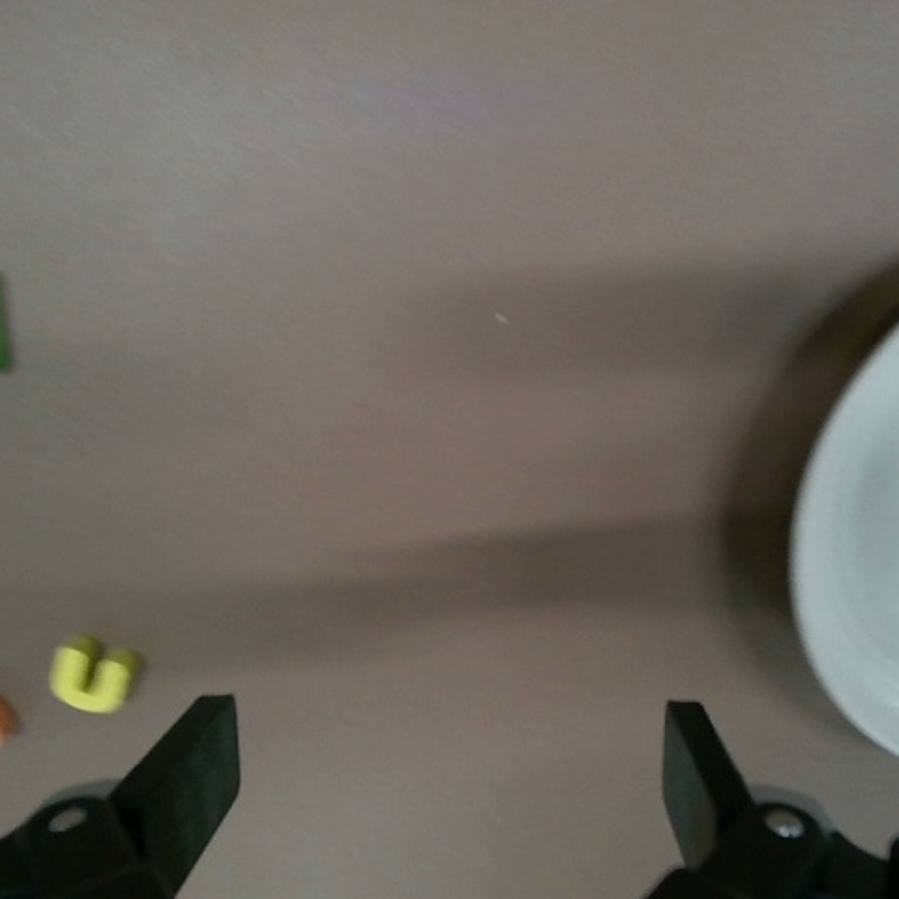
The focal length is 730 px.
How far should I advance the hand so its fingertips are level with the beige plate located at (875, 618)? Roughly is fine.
The beige plate located at (875, 618): 8 cm.

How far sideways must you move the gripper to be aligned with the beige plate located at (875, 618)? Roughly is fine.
Something like 14 cm to the right.

